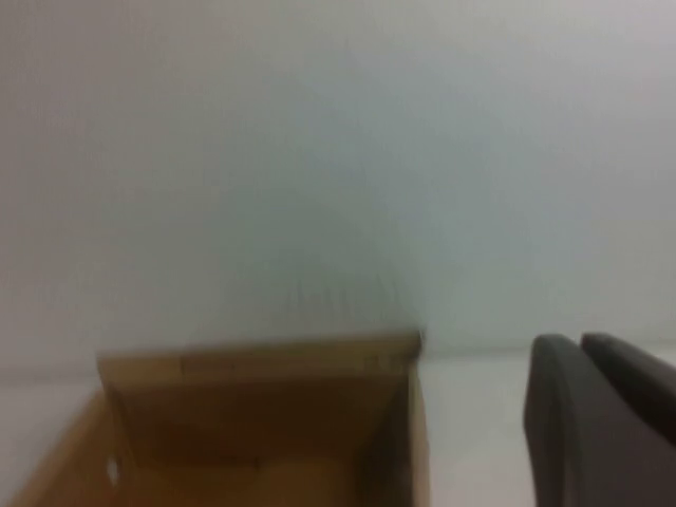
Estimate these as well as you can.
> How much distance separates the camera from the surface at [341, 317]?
795 millimeters
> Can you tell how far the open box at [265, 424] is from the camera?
652 millimeters
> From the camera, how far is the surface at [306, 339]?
804 millimeters
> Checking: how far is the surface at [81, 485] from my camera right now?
582 millimeters
